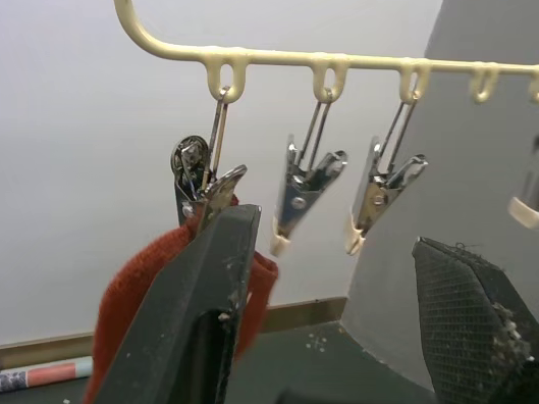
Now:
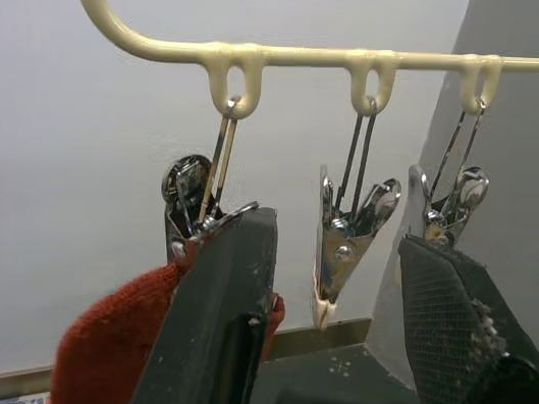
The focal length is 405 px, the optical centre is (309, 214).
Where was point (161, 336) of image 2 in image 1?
on the gripper
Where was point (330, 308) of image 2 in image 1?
moved
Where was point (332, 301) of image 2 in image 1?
moved
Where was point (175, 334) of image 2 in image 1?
on the gripper
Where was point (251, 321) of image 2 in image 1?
on the gripper
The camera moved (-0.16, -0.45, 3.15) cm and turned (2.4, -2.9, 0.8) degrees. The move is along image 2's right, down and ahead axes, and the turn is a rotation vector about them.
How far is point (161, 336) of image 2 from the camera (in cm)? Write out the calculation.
In image 1: it moves with the camera, so can't triangulate
Depth by eye ~ 6.1 cm
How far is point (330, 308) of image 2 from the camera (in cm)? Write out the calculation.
In image 1: it moved, so can't triangulate
Depth by eye ~ 14.2 cm
